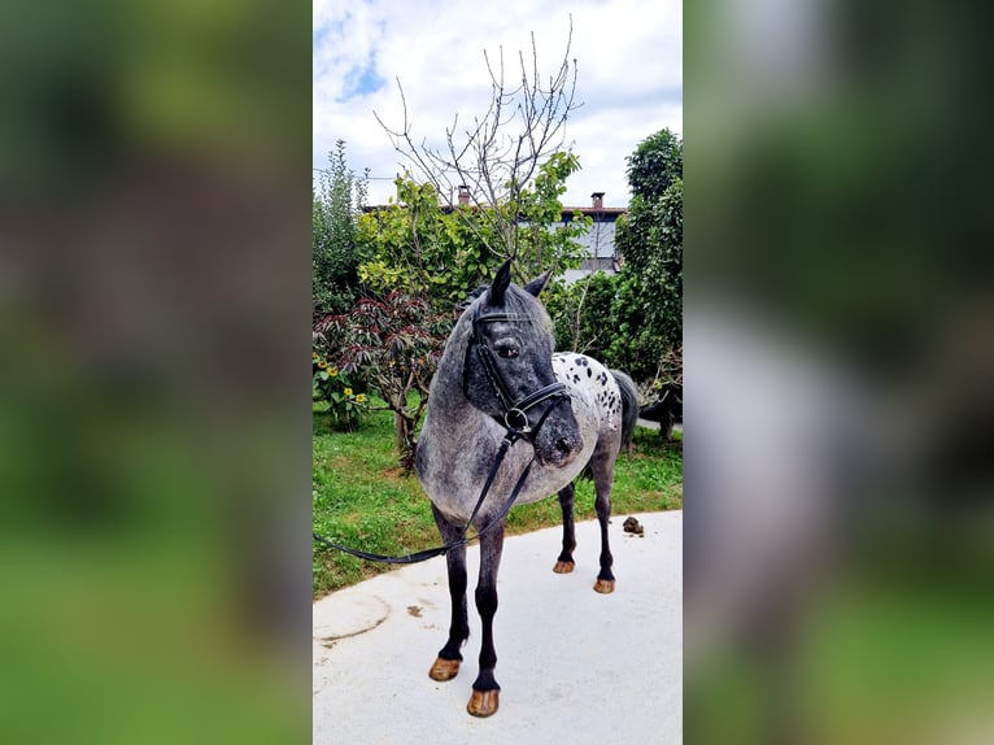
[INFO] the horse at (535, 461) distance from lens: 8 ft
